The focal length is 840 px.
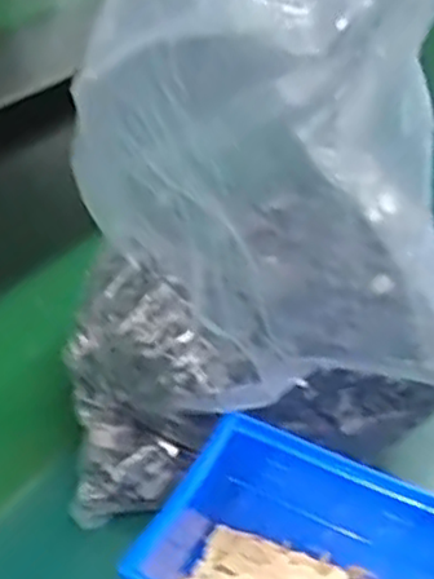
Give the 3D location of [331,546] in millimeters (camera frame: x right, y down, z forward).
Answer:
(54, 121, 388)

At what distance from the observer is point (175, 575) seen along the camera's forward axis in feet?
1.243

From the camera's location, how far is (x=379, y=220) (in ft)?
1.442

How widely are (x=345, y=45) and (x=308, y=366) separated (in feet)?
0.487

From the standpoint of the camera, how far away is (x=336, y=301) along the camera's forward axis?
0.421 meters

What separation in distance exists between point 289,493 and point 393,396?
0.226 ft

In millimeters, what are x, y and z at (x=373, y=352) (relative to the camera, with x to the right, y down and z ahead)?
(73, 30, 397)

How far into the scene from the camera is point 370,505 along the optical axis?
1.208 ft

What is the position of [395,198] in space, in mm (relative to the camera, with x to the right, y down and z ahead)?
(89, -44, 440)

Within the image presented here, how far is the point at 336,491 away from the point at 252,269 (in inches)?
4.78

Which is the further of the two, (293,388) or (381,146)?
(381,146)

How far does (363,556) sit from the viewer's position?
1.253 ft

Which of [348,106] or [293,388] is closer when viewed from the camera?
[293,388]

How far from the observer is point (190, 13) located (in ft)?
1.012

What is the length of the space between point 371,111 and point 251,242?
0.083 m

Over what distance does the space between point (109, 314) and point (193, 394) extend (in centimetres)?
7.9

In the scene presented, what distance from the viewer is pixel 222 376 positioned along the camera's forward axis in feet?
1.268

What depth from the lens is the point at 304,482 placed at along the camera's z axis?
14.84 inches

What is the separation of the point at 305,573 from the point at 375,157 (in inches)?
8.19

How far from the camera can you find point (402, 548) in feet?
1.218
